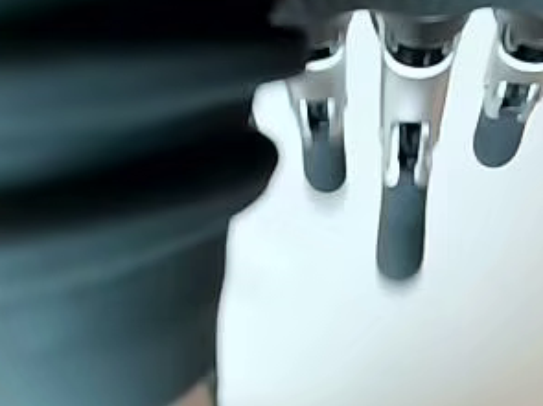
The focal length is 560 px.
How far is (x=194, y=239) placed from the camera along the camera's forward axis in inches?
2.70

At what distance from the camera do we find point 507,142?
0.149 metres

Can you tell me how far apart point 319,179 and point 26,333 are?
10.9cm

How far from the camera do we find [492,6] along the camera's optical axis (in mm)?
88

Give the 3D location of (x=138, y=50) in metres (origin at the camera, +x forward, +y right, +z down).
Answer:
(0.055, -0.012, -0.014)

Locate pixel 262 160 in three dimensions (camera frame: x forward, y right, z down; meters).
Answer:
(0.072, -0.001, -0.005)

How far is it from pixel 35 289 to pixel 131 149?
1.9cm

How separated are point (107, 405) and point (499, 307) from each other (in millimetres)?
702

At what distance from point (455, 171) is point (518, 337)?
24.1cm

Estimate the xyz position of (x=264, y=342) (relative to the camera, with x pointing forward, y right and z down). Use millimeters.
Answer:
(735, -9, 187)

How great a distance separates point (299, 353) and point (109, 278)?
2.282ft

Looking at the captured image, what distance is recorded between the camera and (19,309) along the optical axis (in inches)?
2.66

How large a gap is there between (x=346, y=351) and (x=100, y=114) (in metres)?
0.710

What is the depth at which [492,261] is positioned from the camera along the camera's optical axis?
26.85 inches

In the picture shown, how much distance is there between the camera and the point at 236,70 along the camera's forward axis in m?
0.062

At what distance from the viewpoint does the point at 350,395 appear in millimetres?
736

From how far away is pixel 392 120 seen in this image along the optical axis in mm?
146

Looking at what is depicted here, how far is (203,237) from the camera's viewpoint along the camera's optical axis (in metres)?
0.071
